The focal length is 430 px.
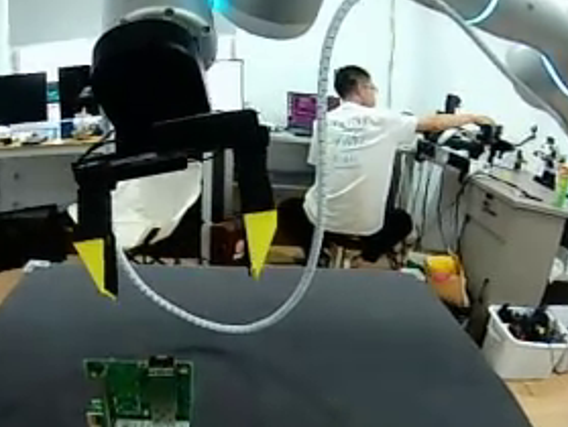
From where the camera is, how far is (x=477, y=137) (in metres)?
2.042

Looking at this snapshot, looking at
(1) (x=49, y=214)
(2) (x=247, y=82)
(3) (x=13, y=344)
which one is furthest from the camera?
(2) (x=247, y=82)

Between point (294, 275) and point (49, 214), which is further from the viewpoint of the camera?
point (49, 214)

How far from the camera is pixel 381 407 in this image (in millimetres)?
417

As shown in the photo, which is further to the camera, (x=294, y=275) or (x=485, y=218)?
(x=485, y=218)

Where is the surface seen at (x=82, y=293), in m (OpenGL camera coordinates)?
(-0.292, -0.113, -0.566)

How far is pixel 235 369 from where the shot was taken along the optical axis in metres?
0.450

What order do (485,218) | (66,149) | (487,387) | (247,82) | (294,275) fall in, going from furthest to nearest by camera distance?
(247,82)
(66,149)
(485,218)
(294,275)
(487,387)

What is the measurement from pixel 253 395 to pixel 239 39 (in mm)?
2792

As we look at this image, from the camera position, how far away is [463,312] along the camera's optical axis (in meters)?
1.778

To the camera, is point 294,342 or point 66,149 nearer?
point 294,342

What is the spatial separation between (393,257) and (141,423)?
2.553 meters

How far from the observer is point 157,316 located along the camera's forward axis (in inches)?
21.08

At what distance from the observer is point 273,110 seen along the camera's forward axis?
298.1 cm

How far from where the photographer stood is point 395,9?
2859 mm

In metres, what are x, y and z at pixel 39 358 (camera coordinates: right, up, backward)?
(-0.277, -0.162, -0.412)

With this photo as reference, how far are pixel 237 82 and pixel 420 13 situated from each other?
1.517 m

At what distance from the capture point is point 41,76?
2445 mm

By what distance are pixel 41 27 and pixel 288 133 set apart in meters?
1.901

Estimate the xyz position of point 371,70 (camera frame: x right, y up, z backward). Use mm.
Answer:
(673, 1050, -2977)

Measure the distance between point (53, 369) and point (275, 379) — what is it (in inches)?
9.86

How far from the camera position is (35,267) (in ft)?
2.077

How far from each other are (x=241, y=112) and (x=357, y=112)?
178.5cm
